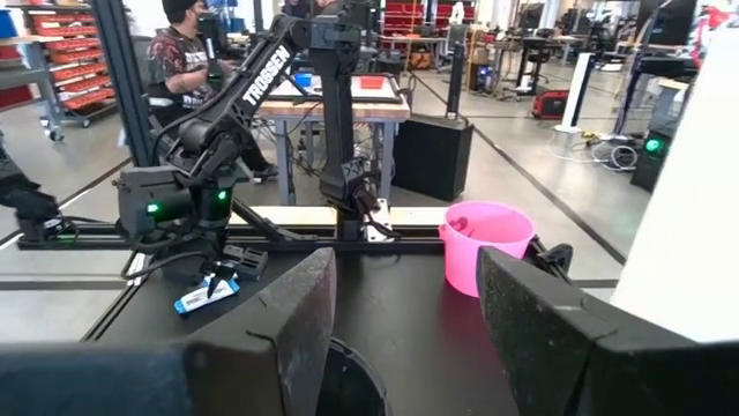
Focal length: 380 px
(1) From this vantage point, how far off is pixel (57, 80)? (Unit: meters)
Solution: 3.92
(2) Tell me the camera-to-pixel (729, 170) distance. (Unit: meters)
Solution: 0.21
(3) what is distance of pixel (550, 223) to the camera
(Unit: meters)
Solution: 2.56
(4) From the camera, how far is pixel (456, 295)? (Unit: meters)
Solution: 0.62
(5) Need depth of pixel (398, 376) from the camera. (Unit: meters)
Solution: 0.48
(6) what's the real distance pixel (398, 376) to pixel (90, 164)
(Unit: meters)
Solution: 3.82
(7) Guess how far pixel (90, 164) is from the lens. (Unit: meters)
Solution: 3.30
